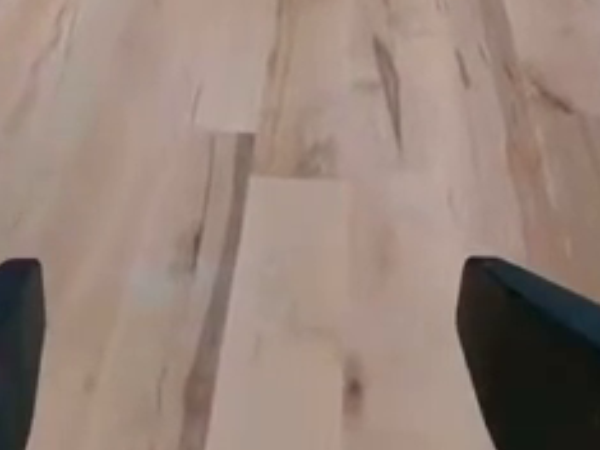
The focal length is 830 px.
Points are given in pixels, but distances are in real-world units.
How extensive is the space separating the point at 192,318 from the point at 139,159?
3.97 inches

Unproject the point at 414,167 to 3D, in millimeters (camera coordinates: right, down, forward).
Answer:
(52, -27, 395)

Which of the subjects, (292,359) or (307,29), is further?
(307,29)

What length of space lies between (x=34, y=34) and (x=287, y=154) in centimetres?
18.4

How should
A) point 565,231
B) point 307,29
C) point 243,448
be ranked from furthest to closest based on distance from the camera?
1. point 307,29
2. point 565,231
3. point 243,448

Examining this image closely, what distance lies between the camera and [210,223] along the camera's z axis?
366mm

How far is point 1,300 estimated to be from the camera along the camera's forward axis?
8.9cm

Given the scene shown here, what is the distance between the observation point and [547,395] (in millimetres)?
93

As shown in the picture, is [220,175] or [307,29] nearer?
[220,175]

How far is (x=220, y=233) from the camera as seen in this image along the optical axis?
361 mm

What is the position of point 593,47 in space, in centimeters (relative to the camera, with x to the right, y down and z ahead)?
(15.7, -9.8, 46.9)

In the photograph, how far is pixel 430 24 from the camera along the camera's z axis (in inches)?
19.06

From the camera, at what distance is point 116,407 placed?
0.299 meters

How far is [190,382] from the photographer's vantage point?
0.308 m

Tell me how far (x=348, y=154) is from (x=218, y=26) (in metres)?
0.134

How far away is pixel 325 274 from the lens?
0.347 metres

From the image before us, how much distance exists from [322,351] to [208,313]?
0.156 ft

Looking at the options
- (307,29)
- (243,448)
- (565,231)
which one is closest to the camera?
(243,448)

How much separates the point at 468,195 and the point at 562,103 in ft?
0.292

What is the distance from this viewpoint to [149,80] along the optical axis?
17.36 inches

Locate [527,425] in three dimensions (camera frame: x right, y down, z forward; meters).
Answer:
(0.025, 0.022, 0.098)

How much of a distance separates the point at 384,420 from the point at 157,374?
83 mm
